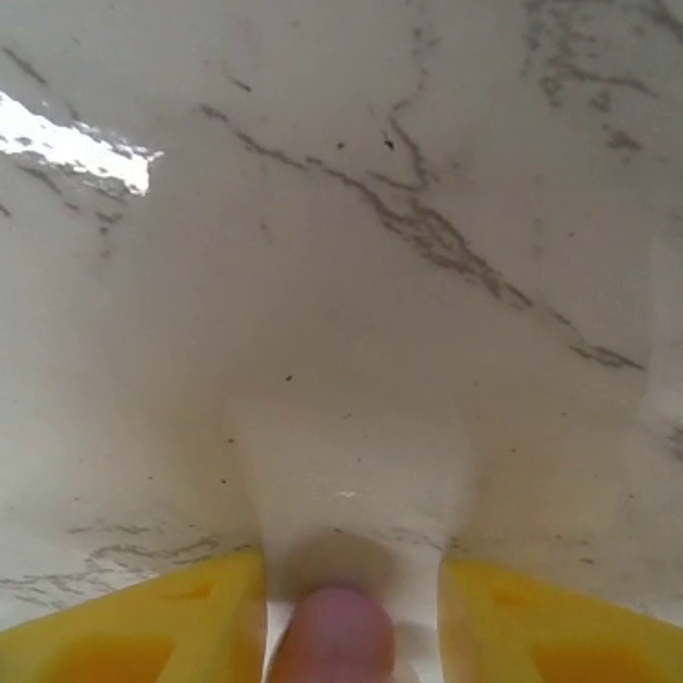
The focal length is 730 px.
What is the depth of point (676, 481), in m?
0.08
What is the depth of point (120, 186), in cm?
6.4
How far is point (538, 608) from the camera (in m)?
0.07
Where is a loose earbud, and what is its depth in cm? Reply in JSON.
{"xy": [329, 661], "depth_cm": 8.5}
